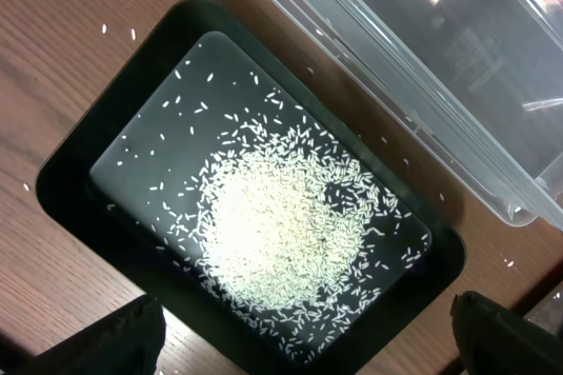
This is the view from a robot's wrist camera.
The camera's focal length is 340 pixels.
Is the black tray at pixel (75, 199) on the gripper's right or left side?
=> Left, no doubt.
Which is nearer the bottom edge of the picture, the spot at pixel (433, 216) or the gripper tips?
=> The gripper tips are closer to the bottom edge than the spot at pixel (433, 216).
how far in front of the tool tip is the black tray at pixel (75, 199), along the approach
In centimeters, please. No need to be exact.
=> 16cm from the fingertips.
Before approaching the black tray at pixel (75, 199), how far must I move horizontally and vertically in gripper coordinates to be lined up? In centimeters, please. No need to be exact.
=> Shift 18cm to the left and 5cm down.
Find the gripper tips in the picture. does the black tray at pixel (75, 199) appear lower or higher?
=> In the picture, the black tray at pixel (75, 199) appears higher than the gripper tips.
